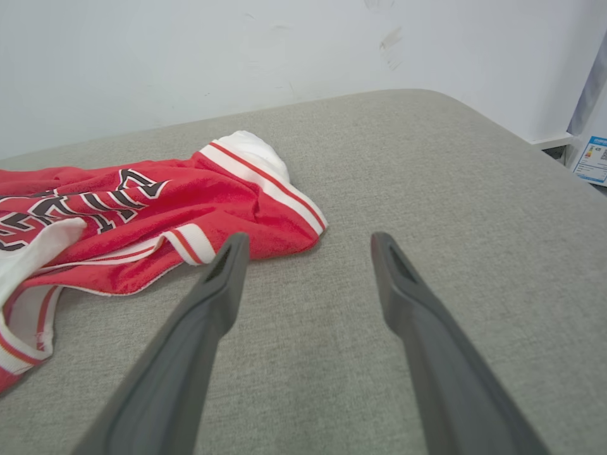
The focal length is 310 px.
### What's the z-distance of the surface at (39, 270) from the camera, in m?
0.181

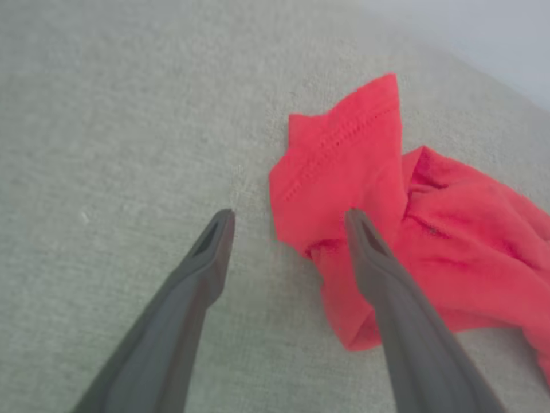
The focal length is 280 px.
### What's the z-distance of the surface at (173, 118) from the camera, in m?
0.163

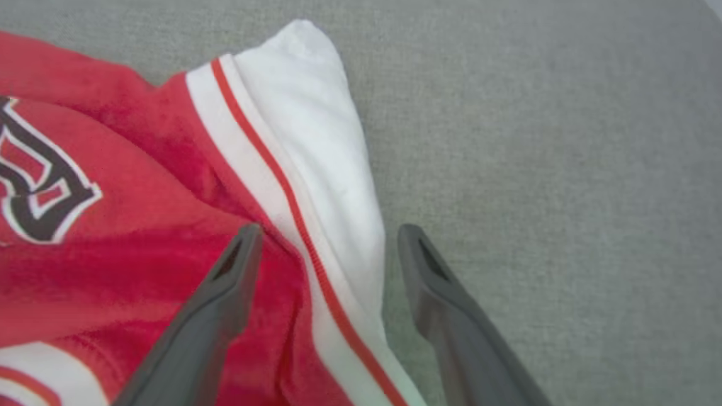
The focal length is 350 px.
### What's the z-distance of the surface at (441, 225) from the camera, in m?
0.139

